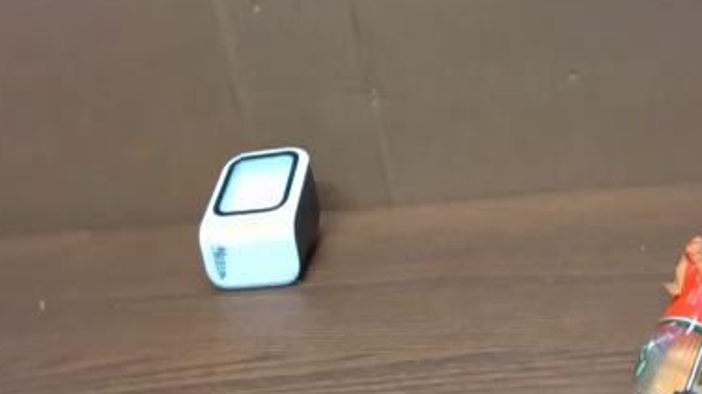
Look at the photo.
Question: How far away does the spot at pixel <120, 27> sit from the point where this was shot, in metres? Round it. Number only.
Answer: 0.67

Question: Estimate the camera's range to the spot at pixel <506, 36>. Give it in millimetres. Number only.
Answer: 558

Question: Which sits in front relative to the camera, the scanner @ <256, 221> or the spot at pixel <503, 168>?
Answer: scanner @ <256, 221>

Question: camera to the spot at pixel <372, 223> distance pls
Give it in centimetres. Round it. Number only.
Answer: 63

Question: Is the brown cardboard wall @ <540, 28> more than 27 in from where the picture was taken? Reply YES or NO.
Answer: NO

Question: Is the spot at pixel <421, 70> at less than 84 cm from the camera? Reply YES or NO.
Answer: YES

